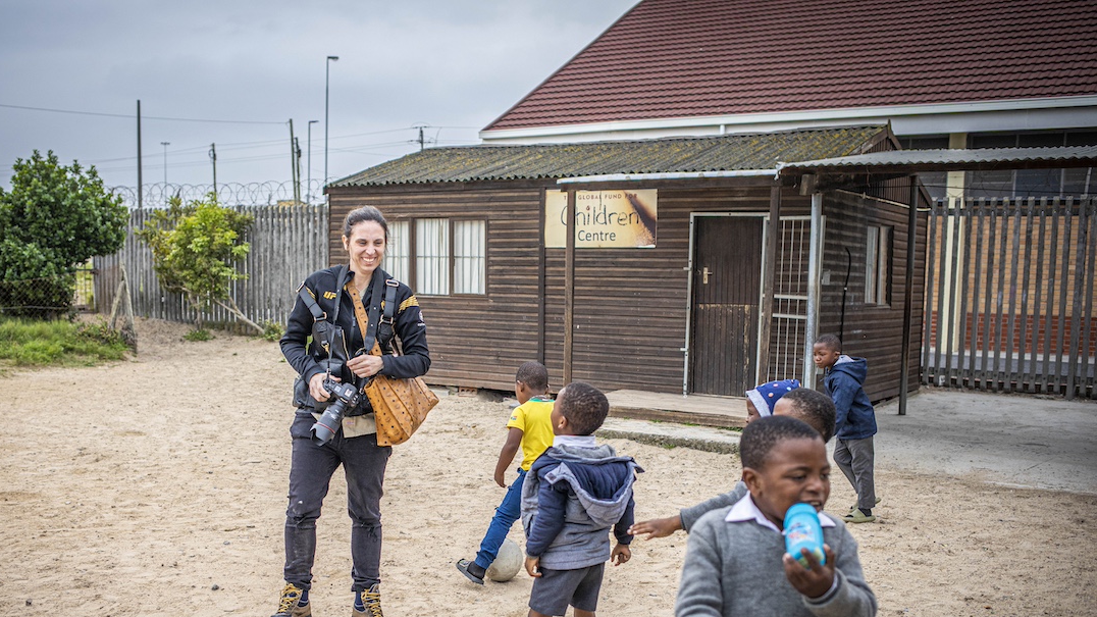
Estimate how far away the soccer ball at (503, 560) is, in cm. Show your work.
Edge pixels: (517, 544), (495, 581)
Actual size ≈ 24.8 cm
Apparent size = √((517 − 495)² + (581 − 544)²) = 43 px
Focal length ≈ 1000 px
Distance from the camera = focal length × actual size / apparent size = 1000 × 24.8 / 43 = 576.7 cm
